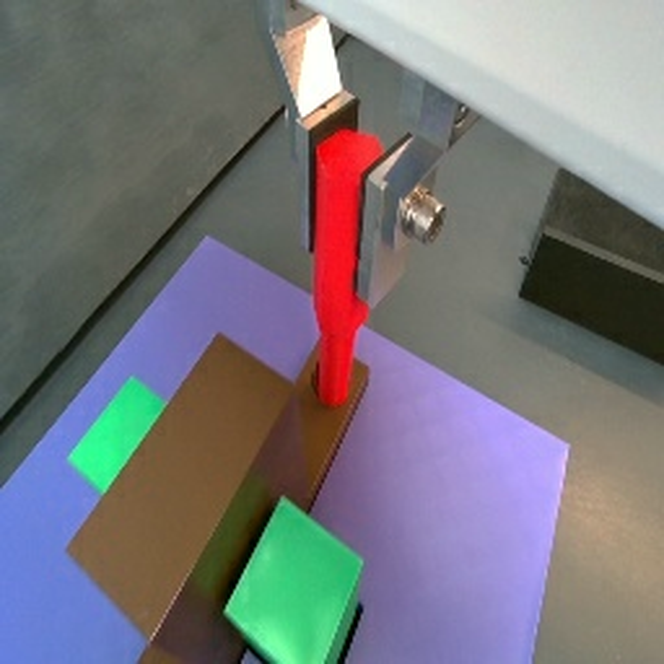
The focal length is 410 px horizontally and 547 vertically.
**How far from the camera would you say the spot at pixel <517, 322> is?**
Estimated at 0.299 m.

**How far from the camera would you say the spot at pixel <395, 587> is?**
Estimated at 0.168 m.

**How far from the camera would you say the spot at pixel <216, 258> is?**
Estimated at 0.260 m.

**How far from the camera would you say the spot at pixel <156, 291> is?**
Estimated at 0.322 m.

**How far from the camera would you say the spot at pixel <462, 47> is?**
Estimated at 0.064 m.

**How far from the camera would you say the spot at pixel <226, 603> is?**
Estimated at 0.127 m.

